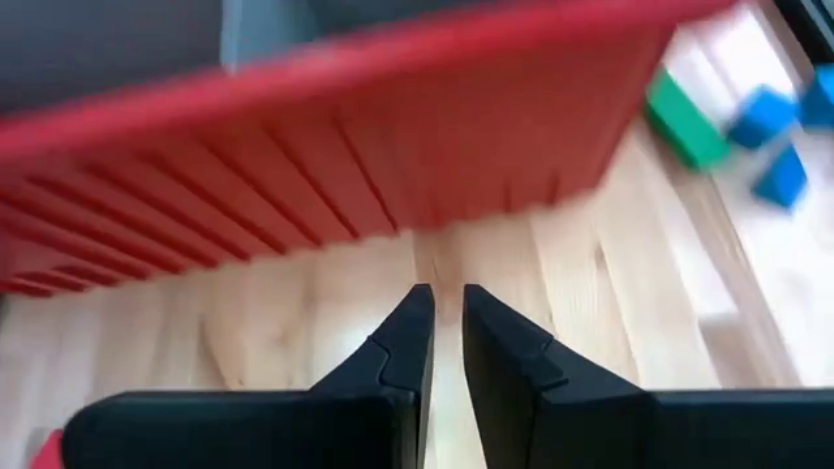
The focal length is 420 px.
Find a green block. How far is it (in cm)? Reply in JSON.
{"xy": [679, 121], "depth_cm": 32.3}
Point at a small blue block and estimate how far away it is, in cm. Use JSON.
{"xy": [769, 112], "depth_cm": 29.6}
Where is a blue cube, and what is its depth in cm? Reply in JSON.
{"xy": [812, 99], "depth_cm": 30.5}
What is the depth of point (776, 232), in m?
0.294
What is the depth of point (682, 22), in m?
0.145
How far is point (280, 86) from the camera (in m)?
0.161
